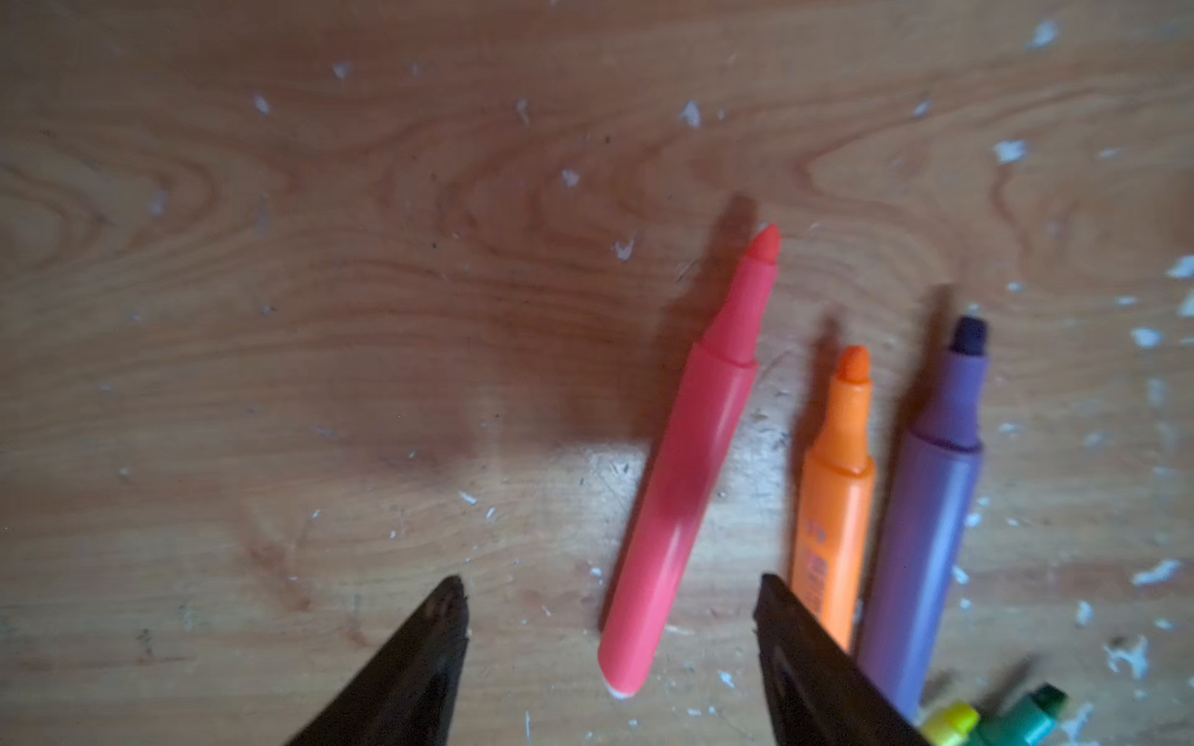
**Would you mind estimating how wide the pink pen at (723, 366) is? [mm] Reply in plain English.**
Side to side, the width of the pink pen at (723, 366) is about 14mm.

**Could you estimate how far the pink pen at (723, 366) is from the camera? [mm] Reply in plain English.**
The pink pen at (723, 366) appears at a camera distance of 88mm.

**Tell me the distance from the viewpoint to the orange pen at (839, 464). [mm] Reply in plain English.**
The photo places the orange pen at (839, 464) at a depth of 96mm.

